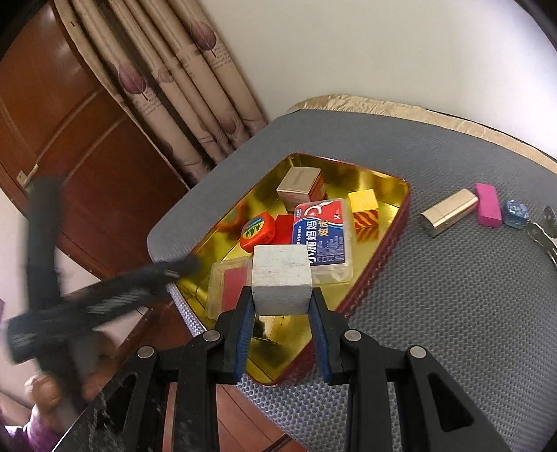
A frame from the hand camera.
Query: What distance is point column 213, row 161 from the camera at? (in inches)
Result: The camera is 33.3 inches from point column 213, row 161.
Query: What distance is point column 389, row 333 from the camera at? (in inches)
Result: The camera is 7.2 inches from point column 389, row 333.
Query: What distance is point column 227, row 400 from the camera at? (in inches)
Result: The camera is 26.9 inches from point column 227, row 400.
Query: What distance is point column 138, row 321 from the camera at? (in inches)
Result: The camera is 39.9 inches from point column 138, row 321.
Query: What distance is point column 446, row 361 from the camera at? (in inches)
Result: The camera is 5.3 inches from point column 446, row 361.
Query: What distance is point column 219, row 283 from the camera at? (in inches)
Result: The camera is 10.0 inches from point column 219, row 283.
